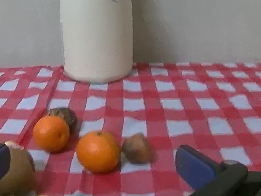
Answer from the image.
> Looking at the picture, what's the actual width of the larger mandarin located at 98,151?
approx. 4.3 cm
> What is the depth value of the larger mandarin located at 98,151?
approx. 22.8 cm
